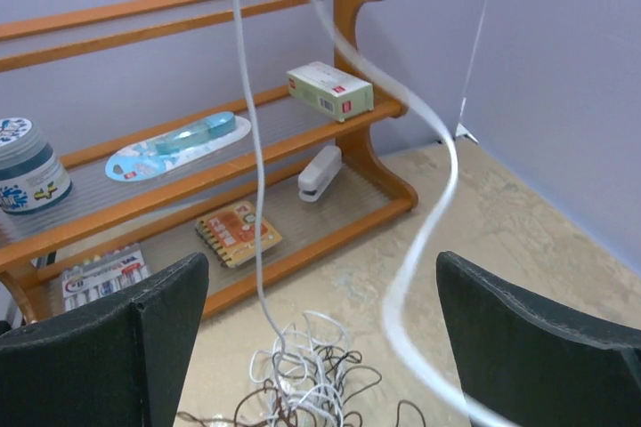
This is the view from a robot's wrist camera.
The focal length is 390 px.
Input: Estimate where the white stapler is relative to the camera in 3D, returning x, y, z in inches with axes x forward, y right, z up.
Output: (22.3, -0.3, 2.6)
